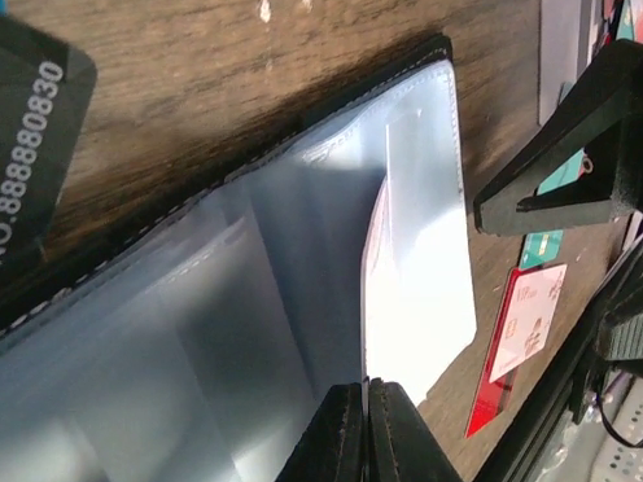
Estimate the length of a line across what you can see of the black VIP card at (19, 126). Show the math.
Physical size ≈ 3.2 cm
Edge pixels: (19, 22), (19, 272)
Size in the image = 272 - 22 = 250 px
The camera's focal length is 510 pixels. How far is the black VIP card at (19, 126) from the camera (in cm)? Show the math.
Distance from the camera = focal length * physical size / size in the image = 510 * 3.2 / 250 = 6.5 cm
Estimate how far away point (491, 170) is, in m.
0.183
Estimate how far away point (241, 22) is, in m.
0.087
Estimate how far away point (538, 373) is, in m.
0.325
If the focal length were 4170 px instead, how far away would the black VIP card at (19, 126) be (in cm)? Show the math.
Distance from the camera = focal length * physical size / size in the image = 4170 * 3.2 / 250 = 53.4 cm
